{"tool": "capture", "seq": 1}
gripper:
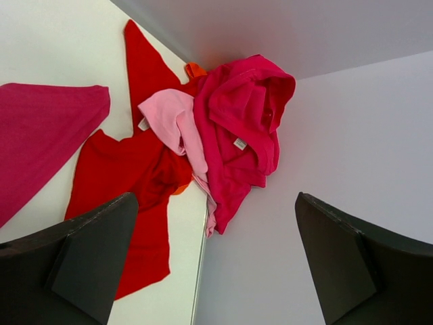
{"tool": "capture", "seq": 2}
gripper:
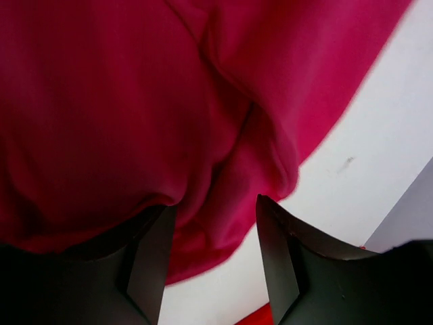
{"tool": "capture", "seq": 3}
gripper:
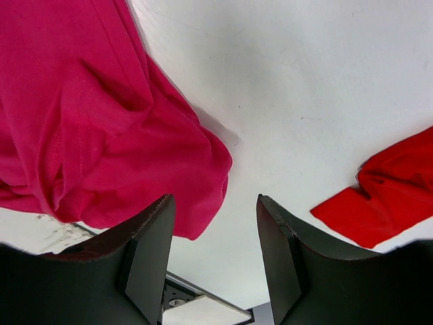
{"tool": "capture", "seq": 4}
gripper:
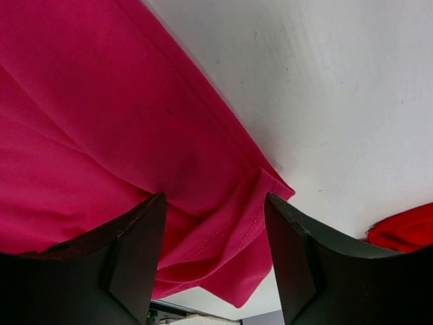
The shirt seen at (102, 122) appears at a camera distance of 13.0 cm.
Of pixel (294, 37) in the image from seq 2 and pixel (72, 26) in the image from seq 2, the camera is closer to pixel (72, 26) in the image from seq 2.
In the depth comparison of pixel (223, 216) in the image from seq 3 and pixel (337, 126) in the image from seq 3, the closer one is pixel (337, 126) in the image from seq 3.
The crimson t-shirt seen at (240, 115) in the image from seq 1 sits 48.8 cm from the camera.
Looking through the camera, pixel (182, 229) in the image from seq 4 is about 18.0 cm away.
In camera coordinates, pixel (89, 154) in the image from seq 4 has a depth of 13.8 cm.
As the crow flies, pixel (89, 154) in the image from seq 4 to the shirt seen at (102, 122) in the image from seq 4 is 2.0 cm.
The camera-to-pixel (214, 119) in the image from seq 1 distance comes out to 48.5 cm.
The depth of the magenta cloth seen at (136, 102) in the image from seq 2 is 9.9 cm.
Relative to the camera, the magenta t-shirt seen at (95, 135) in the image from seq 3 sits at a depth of 21.4 cm.
